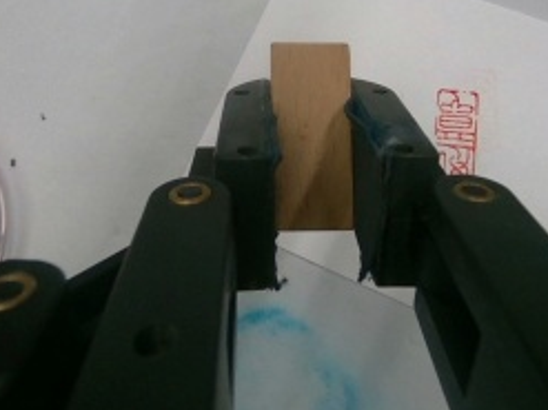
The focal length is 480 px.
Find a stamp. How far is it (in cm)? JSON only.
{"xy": [460, 103], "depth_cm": 15.5}
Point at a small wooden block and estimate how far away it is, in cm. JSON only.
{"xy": [309, 65], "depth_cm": 10.2}
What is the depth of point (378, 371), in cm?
14.0
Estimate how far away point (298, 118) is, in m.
0.102
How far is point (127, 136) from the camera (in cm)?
16.1
